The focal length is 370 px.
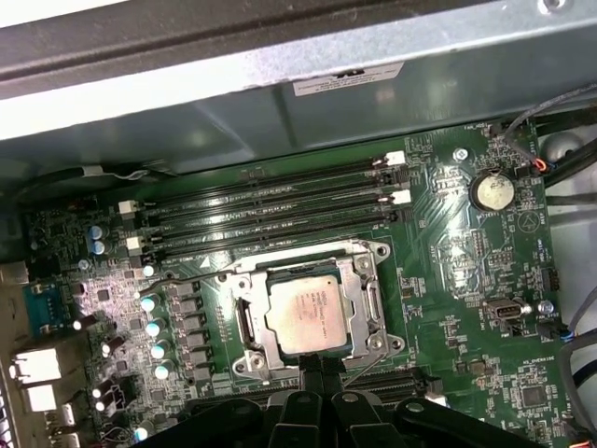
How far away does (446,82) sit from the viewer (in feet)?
0.403

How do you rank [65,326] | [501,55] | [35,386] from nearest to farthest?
[501,55] < [35,386] < [65,326]

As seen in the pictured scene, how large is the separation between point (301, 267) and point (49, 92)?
0.161 meters

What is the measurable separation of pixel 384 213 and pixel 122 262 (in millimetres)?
158

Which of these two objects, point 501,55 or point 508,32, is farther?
point 501,55

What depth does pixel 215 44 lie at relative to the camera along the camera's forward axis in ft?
0.211

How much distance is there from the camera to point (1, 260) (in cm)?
19.8

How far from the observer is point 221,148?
0.174 meters

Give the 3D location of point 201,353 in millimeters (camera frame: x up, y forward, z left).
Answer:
(-73, 215, 57)

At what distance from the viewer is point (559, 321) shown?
209 mm

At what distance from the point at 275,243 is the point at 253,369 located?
0.076m

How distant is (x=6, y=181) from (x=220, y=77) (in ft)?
0.474

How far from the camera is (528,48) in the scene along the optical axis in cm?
10.2

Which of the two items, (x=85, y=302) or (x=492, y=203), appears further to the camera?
(x=85, y=302)

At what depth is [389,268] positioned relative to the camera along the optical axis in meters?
0.214

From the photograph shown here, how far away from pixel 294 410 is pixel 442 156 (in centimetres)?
16.4

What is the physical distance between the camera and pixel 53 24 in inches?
2.50

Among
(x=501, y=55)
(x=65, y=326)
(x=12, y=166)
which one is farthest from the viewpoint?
(x=65, y=326)

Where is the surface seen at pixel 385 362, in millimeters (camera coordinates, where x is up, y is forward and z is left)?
(-79, 217, -52)

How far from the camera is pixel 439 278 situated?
0.213 metres

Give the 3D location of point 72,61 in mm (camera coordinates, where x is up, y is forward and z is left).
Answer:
(30, 65, 41)

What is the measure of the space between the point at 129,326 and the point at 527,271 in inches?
9.36
